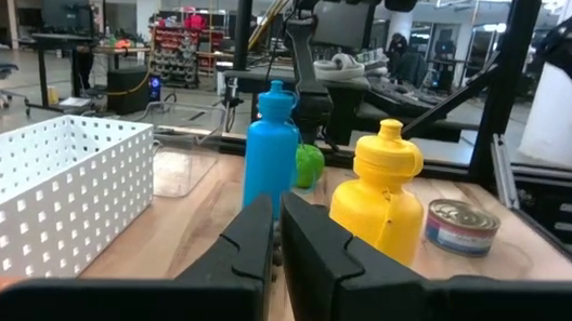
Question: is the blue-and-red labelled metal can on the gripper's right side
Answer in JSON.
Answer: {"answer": true}

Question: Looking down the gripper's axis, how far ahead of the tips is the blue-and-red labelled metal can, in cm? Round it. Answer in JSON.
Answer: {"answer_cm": 29}

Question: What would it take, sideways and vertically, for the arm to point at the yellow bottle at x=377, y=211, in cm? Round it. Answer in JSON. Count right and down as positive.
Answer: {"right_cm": 9, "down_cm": 8}

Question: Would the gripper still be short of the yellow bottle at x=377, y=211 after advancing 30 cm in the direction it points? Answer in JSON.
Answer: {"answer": false}

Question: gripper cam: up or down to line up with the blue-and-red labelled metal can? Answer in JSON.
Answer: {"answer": "down"}

